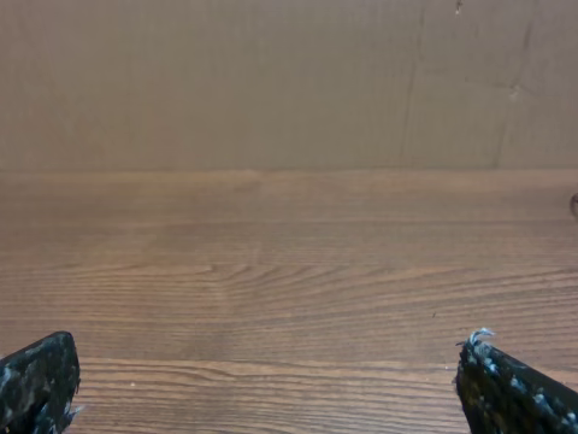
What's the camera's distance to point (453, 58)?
55 centimeters
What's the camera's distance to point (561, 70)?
55 centimeters
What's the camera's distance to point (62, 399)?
9 centimeters
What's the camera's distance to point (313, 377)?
29 centimeters
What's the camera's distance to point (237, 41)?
54 centimeters
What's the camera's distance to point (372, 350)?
31 centimeters
